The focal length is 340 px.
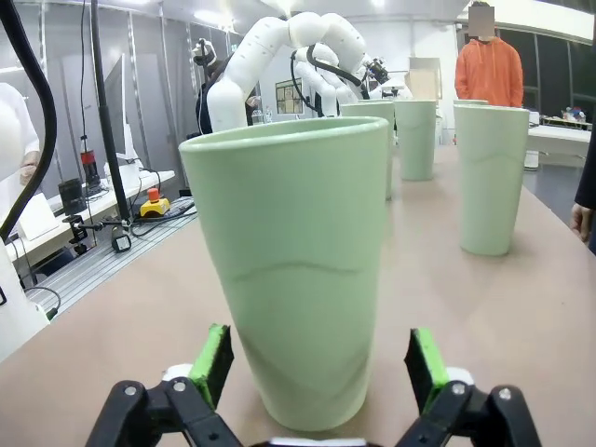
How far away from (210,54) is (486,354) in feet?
9.10

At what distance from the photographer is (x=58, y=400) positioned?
0.635ft

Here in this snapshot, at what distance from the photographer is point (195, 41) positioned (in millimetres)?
4092

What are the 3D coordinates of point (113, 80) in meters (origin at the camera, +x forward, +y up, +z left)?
(1.042, 0.578, 0.698)

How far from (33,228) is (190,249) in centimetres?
62.1

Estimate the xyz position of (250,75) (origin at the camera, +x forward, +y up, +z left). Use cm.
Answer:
(93.0, 47.5, 14.4)

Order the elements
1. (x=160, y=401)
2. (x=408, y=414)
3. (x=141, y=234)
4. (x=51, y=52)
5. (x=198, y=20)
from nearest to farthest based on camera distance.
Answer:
(x=160, y=401)
(x=408, y=414)
(x=141, y=234)
(x=51, y=52)
(x=198, y=20)

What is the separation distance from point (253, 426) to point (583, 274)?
0.36 meters

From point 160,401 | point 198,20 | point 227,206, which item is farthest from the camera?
point 198,20

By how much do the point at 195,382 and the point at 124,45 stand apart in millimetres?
4093

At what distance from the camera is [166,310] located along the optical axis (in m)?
0.31

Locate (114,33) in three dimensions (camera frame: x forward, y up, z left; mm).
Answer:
(2818, 2196, 2013)

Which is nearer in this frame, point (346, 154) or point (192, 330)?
point (346, 154)

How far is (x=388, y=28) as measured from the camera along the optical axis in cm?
490.4

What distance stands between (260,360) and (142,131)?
399.4 cm

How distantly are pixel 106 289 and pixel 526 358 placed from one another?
43.7 centimetres

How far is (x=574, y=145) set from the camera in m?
1.32

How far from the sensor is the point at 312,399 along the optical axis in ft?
0.53

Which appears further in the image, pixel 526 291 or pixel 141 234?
pixel 141 234

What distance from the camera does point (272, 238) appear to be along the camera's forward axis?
0.384 feet

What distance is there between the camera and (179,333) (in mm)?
277

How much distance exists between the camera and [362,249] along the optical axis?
0.13 meters

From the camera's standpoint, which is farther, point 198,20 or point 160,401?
point 198,20
